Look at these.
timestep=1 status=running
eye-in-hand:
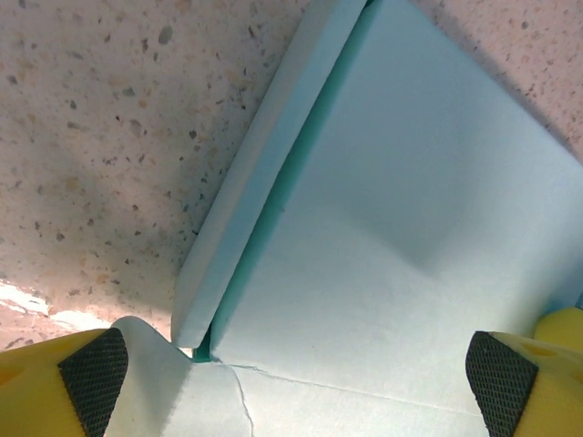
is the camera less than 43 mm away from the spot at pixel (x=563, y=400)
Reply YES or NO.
NO
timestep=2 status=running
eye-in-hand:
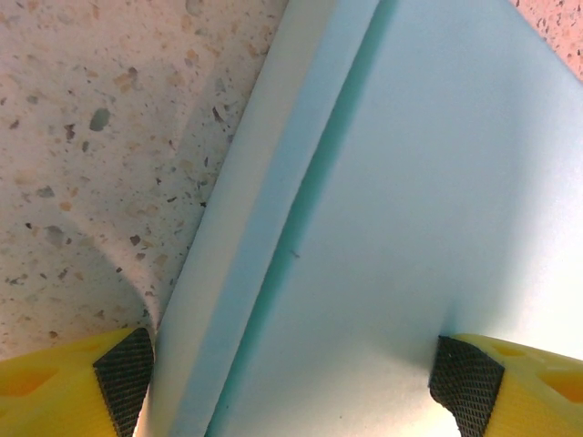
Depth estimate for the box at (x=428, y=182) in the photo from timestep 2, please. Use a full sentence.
The image puts the box at (x=428, y=182) in the photo from timestep 2 at a depth of 81 mm.
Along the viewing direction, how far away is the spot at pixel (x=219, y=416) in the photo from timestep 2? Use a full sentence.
Looking through the camera, the spot at pixel (x=219, y=416) in the photo from timestep 2 is about 73 mm away.
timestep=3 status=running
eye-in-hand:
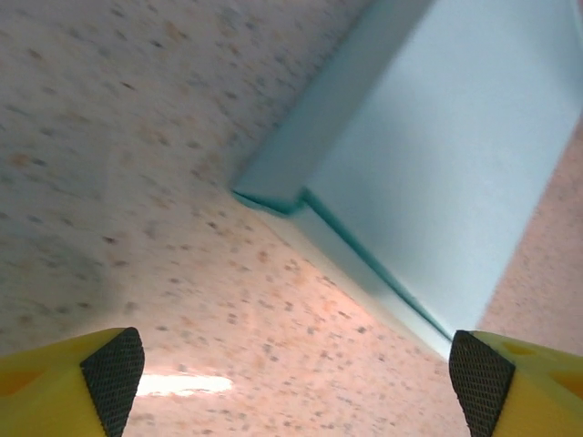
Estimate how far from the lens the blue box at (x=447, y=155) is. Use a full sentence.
The blue box at (x=447, y=155) lies at roughly 116 mm from the camera.
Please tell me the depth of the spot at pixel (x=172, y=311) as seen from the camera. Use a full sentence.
The image puts the spot at pixel (x=172, y=311) at a depth of 114 mm.
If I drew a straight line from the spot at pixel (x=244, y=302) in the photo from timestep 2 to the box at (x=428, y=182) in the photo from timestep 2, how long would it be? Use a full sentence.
The spot at pixel (x=244, y=302) in the photo from timestep 2 and the box at (x=428, y=182) in the photo from timestep 2 are 49 mm apart.
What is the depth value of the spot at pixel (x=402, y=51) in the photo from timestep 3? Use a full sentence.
The depth at the spot at pixel (x=402, y=51) in the photo from timestep 3 is 99 mm.
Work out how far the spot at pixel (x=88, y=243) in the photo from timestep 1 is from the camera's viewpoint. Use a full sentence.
The spot at pixel (x=88, y=243) in the photo from timestep 1 appears at a camera distance of 111 mm.
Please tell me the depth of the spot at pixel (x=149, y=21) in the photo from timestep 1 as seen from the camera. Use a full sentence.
From the lens, the spot at pixel (x=149, y=21) in the photo from timestep 1 is about 102 mm away.
